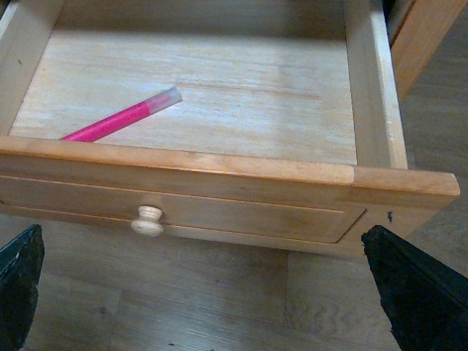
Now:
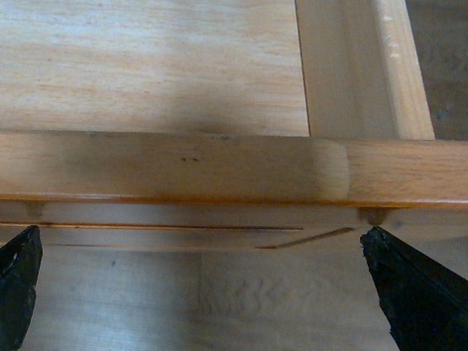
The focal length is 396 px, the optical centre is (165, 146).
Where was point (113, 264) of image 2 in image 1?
[217, 282]
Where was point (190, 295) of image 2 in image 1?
[278, 313]
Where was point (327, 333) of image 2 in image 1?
out of view
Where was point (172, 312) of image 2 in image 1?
[262, 325]
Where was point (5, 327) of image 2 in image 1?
on the gripper
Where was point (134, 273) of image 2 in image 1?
[233, 291]
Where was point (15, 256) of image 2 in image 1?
on the gripper
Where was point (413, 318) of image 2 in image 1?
on the gripper
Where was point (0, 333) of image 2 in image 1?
on the gripper
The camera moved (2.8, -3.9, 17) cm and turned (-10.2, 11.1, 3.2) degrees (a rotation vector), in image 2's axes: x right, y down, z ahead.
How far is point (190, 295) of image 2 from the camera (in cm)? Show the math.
Match in image 1: (278, 313)
Lens distortion: small
Corrected for the turn = (278, 313) rotated by (10.2, -11.1, -3.2) degrees = (201, 227)
Parallax in y = 227 - 295 = -68 px
Pixels from centre = 227 - 146 = 81 px
Depth = (focal length × move down - pixels from centre × move ahead) / parallax = (396 × (-3.9) - 81 × 17) / (-68) = (-1544.4 - 1377) / (-68) = -2921.4 / (-68) = 43.0 cm
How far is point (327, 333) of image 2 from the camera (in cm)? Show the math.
Match in image 1: out of view, so can't triangulate
Estimated depth ≈ 41.9 cm
